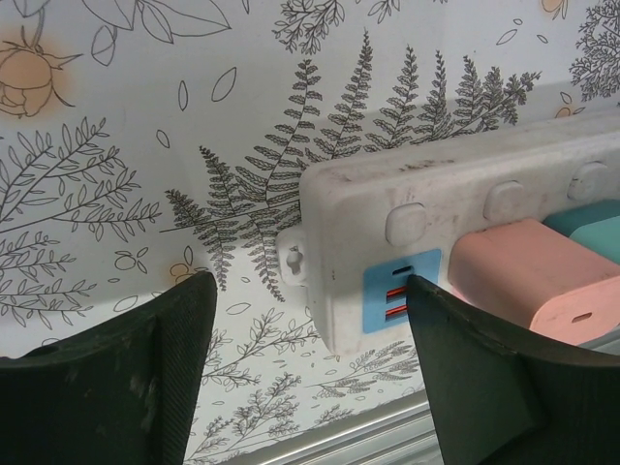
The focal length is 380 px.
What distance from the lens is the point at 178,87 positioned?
0.387 feet

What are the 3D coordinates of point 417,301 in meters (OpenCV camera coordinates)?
(0.039, 0.024, 0.132)

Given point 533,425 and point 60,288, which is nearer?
point 533,425

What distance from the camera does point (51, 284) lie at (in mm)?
135

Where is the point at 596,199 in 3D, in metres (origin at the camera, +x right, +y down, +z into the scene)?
(0.122, -0.014, 0.159)

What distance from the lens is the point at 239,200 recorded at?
0.143 m

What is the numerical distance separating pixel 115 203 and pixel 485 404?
4.85 inches

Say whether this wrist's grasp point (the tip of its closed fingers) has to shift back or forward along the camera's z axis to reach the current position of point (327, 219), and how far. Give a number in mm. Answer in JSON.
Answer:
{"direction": "back", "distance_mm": 26}

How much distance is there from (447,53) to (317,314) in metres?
0.113

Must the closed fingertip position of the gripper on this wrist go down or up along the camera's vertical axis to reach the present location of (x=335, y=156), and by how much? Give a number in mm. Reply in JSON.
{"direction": "up", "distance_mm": 48}

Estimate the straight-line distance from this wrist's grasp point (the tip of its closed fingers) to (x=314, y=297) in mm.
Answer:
9

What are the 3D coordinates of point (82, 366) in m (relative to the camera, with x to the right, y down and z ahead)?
(-0.038, 0.023, 0.064)

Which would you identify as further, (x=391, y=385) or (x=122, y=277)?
(x=391, y=385)

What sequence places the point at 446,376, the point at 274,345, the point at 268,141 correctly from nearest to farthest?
the point at 446,376 < the point at 268,141 < the point at 274,345

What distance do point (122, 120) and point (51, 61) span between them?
2.3 centimetres

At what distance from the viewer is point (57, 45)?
10.3 cm

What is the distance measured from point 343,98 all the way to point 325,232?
0.050 meters

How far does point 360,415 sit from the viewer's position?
0.241 metres

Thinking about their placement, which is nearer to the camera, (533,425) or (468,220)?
(533,425)

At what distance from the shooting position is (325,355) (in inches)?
7.88

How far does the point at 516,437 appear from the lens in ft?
0.224

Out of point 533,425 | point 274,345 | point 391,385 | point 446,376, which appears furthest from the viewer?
point 391,385

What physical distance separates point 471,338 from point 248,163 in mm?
92

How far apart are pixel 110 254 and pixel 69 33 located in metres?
0.071

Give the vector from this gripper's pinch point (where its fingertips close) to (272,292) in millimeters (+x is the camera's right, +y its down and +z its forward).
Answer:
(-16, 7, 19)

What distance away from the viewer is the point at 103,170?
0.123 meters

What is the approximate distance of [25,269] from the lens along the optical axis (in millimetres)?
130
